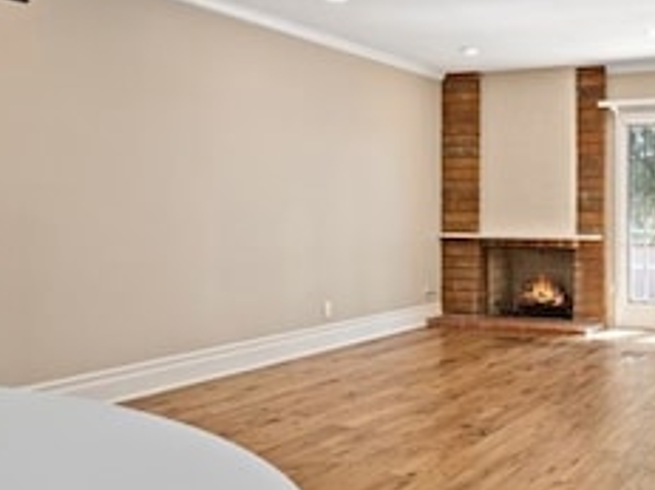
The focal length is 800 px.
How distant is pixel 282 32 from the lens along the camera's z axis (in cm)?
590

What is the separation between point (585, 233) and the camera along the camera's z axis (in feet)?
22.9

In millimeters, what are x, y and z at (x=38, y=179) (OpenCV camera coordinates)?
(-1401, -344, 4486)

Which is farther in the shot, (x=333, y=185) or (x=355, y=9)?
(x=333, y=185)

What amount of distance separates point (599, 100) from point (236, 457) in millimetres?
6662

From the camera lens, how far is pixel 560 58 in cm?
669

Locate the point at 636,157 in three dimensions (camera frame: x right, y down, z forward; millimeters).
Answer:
(2819, -805, 6832)

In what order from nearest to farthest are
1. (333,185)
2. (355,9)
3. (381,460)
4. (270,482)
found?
(270,482), (381,460), (355,9), (333,185)

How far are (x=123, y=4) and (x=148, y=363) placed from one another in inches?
81.2

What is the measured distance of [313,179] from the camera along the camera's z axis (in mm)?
6201

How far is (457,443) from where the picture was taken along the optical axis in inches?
145

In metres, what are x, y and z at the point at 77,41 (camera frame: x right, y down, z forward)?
(-1.27, -1.11, 4.66)

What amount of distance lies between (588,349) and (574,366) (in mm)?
716

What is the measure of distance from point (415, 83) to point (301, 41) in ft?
5.37

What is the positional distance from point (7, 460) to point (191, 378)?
4.31m

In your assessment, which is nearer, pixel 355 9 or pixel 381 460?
pixel 381 460

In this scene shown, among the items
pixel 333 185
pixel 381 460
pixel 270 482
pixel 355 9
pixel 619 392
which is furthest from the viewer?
pixel 333 185

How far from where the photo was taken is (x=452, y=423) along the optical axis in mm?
4041

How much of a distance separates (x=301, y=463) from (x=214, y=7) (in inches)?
123

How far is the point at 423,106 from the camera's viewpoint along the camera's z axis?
24.6 ft

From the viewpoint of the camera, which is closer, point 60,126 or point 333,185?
point 60,126

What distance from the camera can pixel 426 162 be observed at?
753 cm

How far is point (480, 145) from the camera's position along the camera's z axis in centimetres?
752
